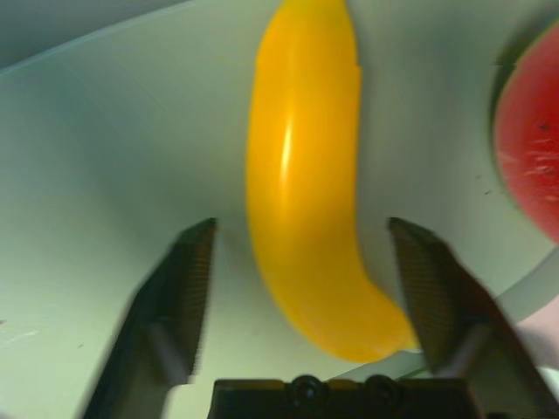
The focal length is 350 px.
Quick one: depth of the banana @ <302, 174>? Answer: ~11.4 cm
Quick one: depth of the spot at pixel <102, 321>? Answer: ~14.2 cm
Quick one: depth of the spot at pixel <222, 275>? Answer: ~14.7 cm
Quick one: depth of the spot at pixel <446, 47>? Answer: ~13.1 cm
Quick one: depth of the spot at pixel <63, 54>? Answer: ~10.8 cm
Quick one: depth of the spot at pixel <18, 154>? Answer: ~11.5 cm
